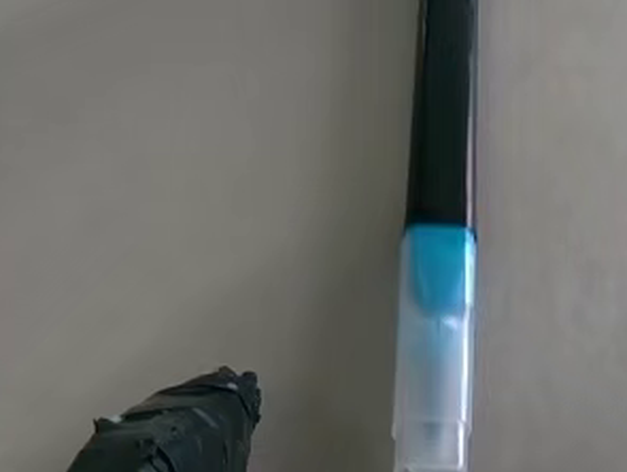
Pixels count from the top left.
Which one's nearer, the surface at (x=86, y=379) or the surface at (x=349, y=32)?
the surface at (x=86, y=379)
